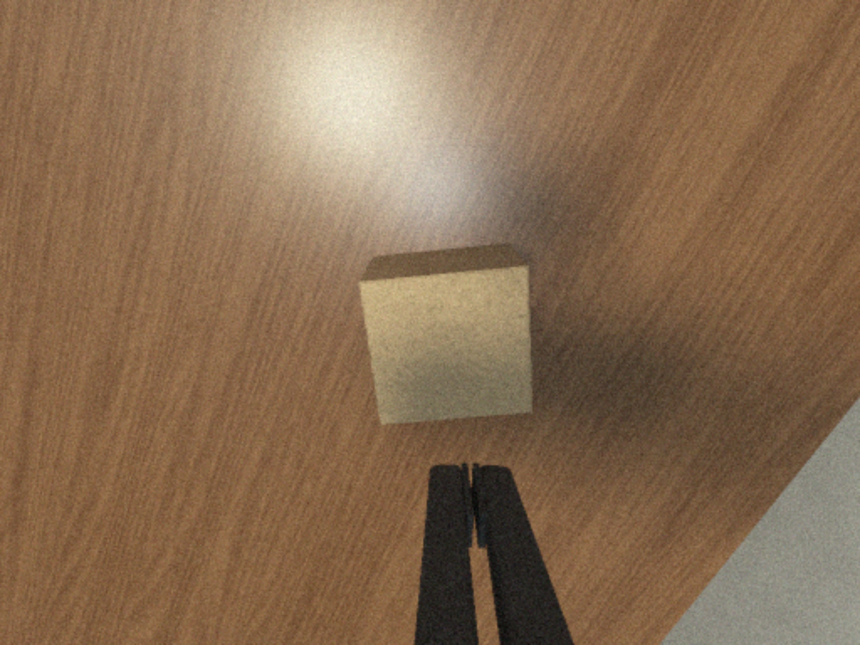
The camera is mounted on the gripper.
Prompt: With a tolerance of 4.8 centimeters, is the gripper pointed at the spot at pixel (702,272)? Return a boolean.
Response: false

Prompt: How far does the arm still need to advance before the fingertips are even with the box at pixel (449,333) in cm? No need to be exact.
Response: 8

Prompt: To line the tool tip up with the spot at pixel (854,267), do you move up or down in the image?
Response: up

Prompt: Robot self-check: advance 6 centimeters in gripper direction; still short of the spot at pixel (702,272)? Return a boolean.
Response: true

Prompt: Measure how far the spot at pixel (22,256) is from the gripper's fingertips. I need it in cm. No need to be exact.
Response: 23

Prompt: how far do the fingers have to go forward to get to the spot at pixel (854,267)
I need it in cm. No need to be exact.
Response: 12

